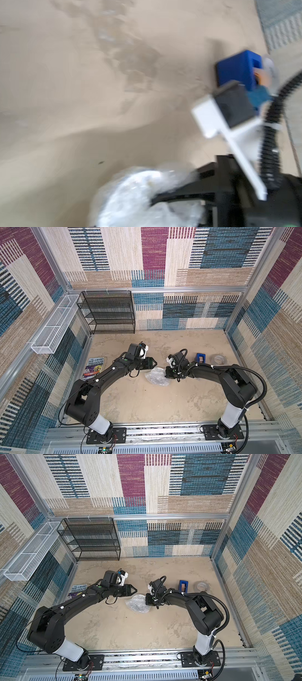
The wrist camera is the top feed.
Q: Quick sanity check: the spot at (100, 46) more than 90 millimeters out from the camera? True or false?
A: true
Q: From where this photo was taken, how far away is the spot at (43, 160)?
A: roughly 17.9 centimeters
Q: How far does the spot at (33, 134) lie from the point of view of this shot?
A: roughly 17.8 centimeters
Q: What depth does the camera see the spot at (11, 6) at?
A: roughly 18.2 centimeters
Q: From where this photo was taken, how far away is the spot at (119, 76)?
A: roughly 23.6 centimeters
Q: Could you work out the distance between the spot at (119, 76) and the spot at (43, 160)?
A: roughly 12.2 centimeters
